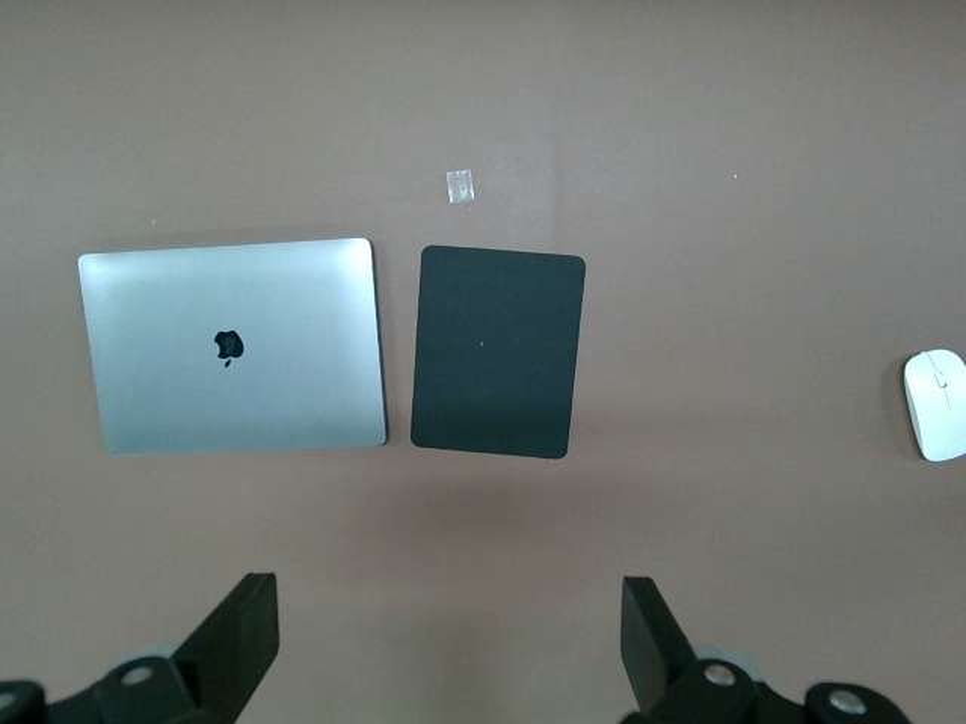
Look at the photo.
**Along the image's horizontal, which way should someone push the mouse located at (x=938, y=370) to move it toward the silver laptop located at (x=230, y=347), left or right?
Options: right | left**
left

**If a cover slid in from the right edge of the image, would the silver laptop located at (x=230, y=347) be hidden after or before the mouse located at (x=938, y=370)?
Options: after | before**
after

